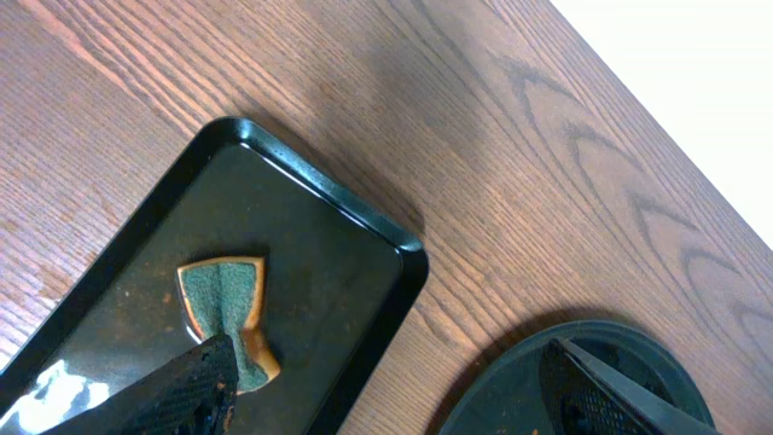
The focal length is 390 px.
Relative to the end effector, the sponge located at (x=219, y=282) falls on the left.
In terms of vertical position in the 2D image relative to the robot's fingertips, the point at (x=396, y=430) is further down.
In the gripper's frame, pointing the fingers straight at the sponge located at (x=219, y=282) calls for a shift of 4.4 inches left and 3.1 inches down.
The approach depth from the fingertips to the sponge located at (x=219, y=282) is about 5.5 inches.
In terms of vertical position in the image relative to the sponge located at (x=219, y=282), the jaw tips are further down.
